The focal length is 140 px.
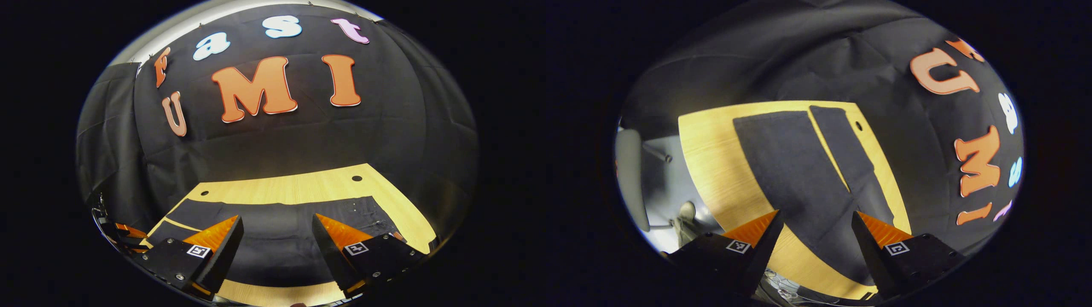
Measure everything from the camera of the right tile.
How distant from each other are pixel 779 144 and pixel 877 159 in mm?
556

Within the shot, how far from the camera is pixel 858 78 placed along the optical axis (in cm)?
66.5

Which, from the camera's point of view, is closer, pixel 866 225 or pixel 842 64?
pixel 866 225

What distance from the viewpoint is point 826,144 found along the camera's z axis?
1.371 feet

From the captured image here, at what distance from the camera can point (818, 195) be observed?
31.4 cm

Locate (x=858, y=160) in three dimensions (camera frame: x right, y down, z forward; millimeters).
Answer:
(153, 23, 510)

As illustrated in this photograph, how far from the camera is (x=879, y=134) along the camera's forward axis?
784 mm

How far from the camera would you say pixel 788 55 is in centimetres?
49.7

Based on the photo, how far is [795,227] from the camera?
0.241m

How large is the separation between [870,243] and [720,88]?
76.1 centimetres

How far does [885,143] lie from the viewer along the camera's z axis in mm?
775

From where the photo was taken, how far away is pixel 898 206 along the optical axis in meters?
0.689

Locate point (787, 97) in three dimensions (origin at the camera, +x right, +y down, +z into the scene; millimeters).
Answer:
(-206, -436, 814)

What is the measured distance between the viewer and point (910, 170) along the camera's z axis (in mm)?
683

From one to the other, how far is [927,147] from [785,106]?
714 millimetres

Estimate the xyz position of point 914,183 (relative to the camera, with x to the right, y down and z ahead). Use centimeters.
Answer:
(58.3, 18.8, 67.7)

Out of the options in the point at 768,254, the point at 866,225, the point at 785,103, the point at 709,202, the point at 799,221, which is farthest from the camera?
the point at 785,103

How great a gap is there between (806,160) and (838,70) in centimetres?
68.4

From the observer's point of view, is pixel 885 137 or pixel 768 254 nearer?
pixel 768 254

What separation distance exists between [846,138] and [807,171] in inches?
10.19

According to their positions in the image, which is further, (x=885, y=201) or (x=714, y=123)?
(x=885, y=201)

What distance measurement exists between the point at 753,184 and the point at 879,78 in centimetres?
82.0

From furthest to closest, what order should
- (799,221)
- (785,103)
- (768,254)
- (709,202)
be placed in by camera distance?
1. (785,103)
2. (799,221)
3. (709,202)
4. (768,254)
